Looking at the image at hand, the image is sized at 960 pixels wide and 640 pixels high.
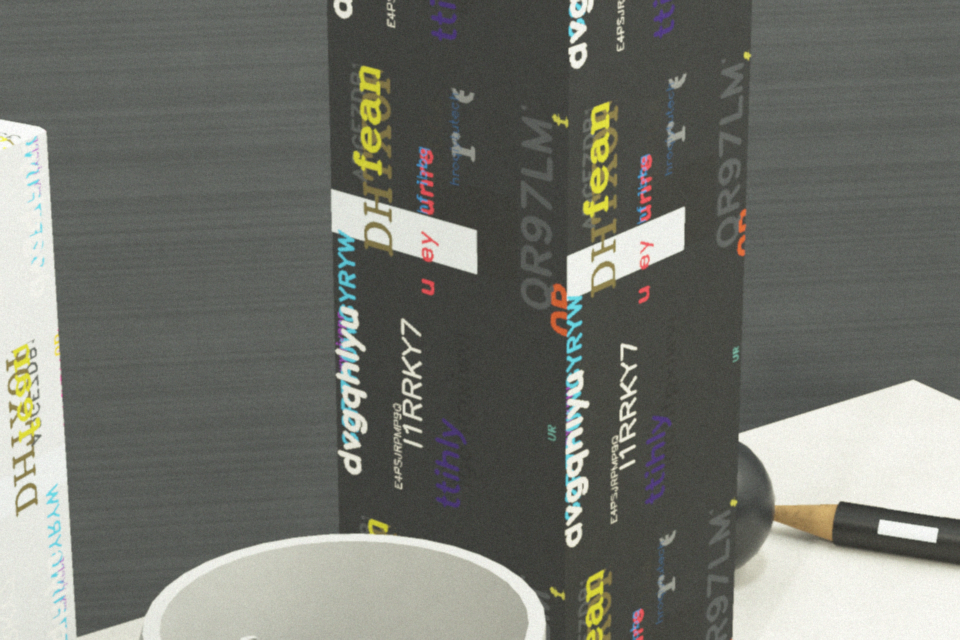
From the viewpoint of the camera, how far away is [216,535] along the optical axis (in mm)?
1102

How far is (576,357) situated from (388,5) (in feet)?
0.291

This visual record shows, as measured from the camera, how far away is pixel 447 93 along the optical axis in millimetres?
658

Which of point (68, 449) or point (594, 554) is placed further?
point (68, 449)

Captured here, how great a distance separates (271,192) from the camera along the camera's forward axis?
1.056 m

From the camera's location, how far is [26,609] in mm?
531

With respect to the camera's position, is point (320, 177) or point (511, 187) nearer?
point (511, 187)

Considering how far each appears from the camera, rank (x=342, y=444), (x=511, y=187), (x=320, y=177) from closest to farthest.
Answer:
1. (x=511, y=187)
2. (x=342, y=444)
3. (x=320, y=177)

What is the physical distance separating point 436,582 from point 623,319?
0.119m

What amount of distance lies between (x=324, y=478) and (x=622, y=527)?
1.377ft

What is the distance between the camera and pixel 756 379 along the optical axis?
110.7 cm

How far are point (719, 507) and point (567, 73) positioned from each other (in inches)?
5.38

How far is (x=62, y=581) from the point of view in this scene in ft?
1.768

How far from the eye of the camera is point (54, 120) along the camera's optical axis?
1.037 meters

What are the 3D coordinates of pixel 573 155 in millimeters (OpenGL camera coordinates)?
(20, 35, -641)

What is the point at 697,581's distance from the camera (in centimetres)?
72.0

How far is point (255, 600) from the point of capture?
570 millimetres

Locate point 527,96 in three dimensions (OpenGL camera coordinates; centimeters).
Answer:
(1.0, 4.8, -64.2)

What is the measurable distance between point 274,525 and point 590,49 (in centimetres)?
49.6

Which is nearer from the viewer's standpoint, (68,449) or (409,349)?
(409,349)

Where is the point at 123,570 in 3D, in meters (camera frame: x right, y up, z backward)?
(-0.132, -0.093, -1.103)

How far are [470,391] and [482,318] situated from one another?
0.063 feet

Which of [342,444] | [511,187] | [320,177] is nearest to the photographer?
[511,187]
